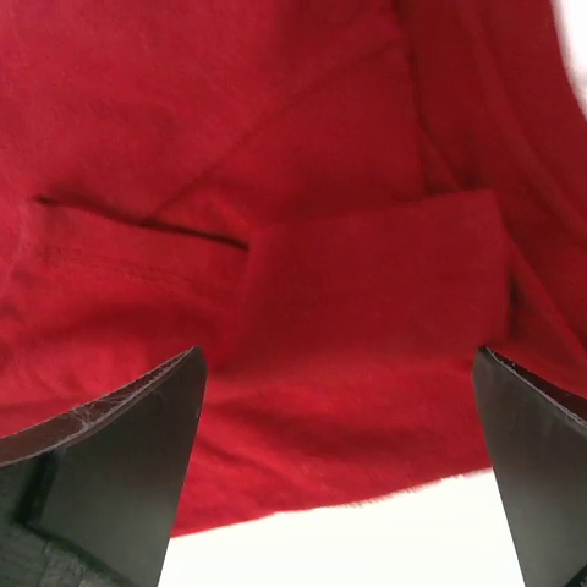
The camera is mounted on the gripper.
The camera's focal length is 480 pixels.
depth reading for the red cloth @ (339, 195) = 6.2 inches
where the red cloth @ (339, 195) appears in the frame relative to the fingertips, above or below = above
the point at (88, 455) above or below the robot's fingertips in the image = below
